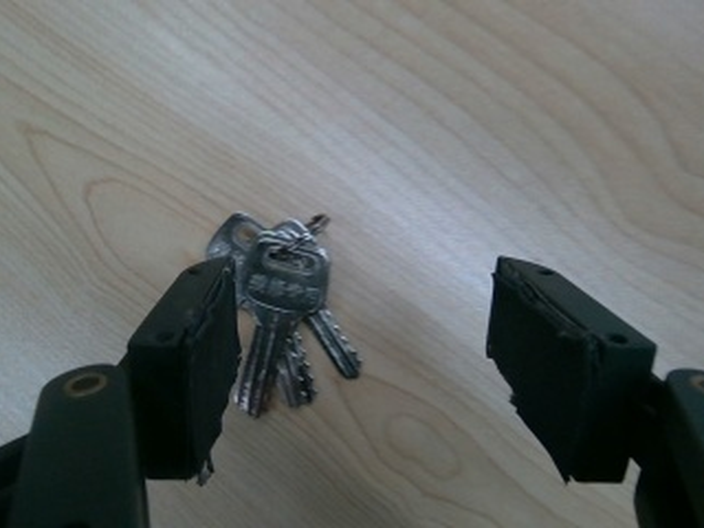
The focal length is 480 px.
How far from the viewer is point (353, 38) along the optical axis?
0.157m

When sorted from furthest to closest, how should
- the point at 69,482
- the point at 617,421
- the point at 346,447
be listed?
the point at 346,447
the point at 617,421
the point at 69,482

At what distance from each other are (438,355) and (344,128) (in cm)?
7.7

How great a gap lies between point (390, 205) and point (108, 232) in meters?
0.089

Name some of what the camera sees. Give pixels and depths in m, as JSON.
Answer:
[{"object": "wooden table", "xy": [515, 133], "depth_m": 0.156}]

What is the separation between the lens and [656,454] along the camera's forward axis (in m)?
0.068

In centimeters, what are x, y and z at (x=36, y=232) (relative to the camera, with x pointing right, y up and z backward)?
(-10.0, 1.0, -14.6)

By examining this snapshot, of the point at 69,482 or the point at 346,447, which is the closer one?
the point at 69,482

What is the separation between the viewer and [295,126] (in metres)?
0.153

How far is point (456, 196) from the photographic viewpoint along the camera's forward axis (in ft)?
0.502

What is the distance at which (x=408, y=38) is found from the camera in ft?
0.519

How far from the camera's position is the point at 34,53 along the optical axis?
152mm

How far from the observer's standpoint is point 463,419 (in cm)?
14.5

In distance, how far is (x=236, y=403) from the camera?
0.142 meters

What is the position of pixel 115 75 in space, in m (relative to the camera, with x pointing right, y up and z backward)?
(-0.078, 0.062, -0.153)

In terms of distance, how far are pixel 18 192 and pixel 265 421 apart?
0.352 ft

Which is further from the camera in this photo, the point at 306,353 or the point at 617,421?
the point at 306,353

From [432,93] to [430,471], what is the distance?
118mm
